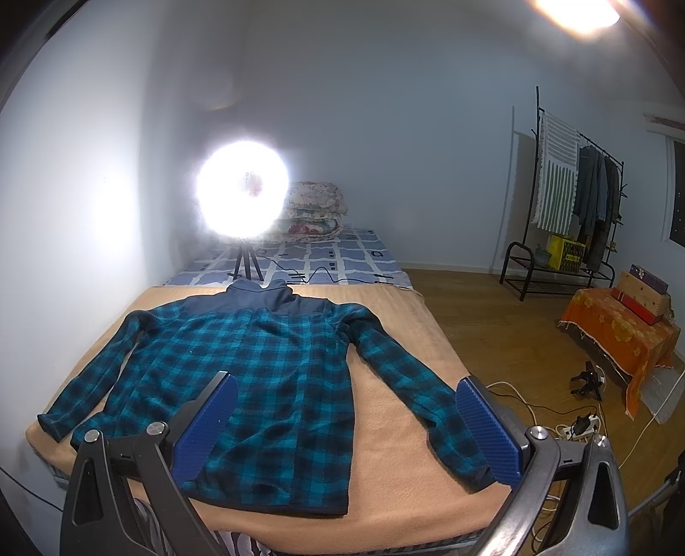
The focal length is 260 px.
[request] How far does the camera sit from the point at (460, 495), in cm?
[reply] 25.9 centimetres.
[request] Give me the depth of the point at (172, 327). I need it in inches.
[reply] 22.1 inches.
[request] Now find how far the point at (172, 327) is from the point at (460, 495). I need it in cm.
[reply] 70.7 centimetres.
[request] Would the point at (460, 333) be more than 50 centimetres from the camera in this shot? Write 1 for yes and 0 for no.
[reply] 1
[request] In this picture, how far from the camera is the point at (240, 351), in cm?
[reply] 52.0 centimetres.
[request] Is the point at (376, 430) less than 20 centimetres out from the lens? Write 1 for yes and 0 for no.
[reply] 0
